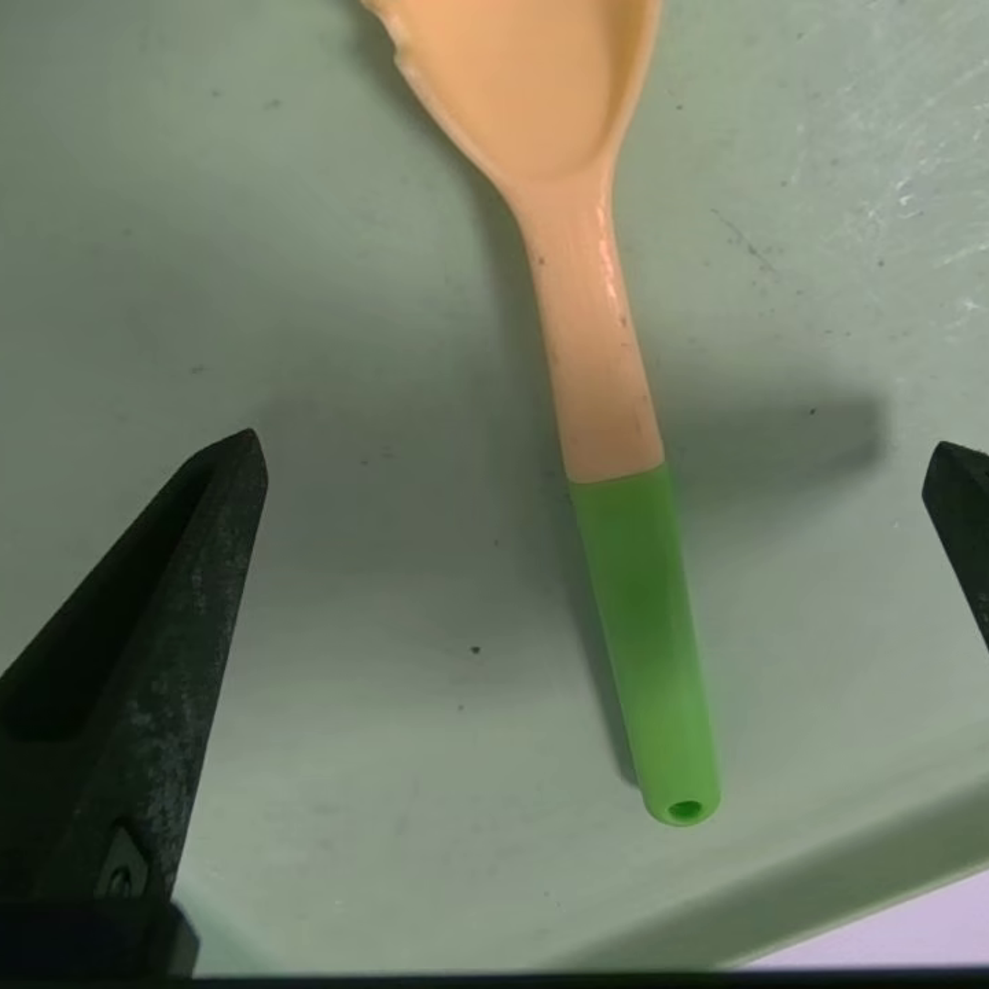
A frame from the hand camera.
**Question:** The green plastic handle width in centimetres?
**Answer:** 1.4cm

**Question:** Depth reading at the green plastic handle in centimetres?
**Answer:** 12.8cm

